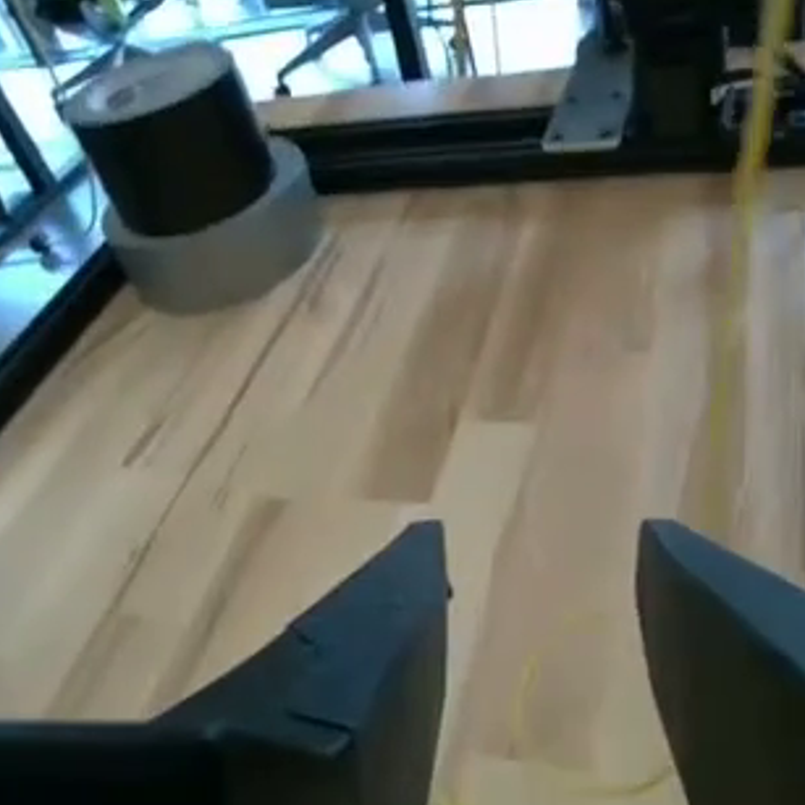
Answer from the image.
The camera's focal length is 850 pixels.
Would a 5.4 cm slot accommodate the black spool widthwise? True or false? False
depth of the black spool
Use cm. Just the number. 48.5
